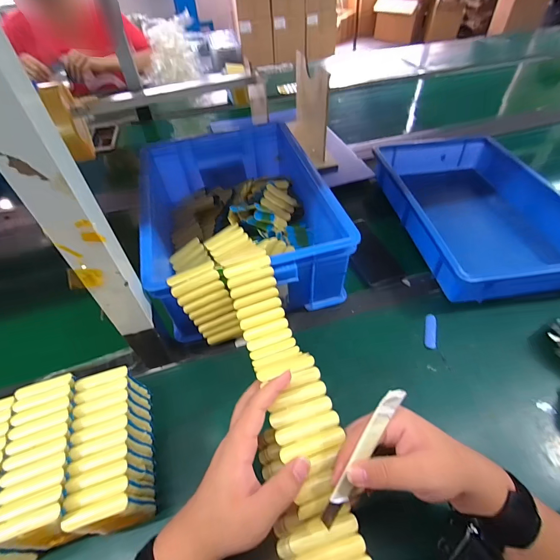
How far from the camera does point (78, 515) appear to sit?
31.7 centimetres

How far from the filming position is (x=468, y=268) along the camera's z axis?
0.792m

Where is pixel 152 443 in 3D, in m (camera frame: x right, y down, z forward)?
(-0.164, 0.210, 0.418)

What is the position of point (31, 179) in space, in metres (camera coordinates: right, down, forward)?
(-0.196, -0.079, 0.257)

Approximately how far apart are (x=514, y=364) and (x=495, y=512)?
269mm

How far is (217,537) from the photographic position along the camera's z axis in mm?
260

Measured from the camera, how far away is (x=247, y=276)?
1.402 feet

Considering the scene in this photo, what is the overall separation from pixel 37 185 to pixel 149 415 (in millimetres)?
313

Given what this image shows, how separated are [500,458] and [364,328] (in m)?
0.237

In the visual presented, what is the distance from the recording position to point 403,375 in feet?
1.569

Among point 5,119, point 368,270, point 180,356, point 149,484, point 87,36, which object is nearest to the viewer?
point 5,119

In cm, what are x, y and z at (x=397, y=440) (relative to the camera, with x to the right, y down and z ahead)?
(10.3, 14.0, 28.5)

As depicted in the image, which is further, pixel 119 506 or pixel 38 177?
pixel 119 506

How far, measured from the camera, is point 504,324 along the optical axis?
0.517 m

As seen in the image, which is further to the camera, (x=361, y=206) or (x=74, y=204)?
(x=361, y=206)

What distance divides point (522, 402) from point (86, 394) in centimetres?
57.4

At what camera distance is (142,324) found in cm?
41.5

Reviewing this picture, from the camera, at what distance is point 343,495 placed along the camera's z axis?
277mm

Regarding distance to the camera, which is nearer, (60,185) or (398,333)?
(60,185)

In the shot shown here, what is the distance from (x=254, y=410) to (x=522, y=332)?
452mm

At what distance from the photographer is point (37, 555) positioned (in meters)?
0.355

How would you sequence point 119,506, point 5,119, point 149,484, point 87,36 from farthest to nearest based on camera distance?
point 87,36
point 149,484
point 119,506
point 5,119

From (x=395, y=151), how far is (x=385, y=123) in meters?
0.775
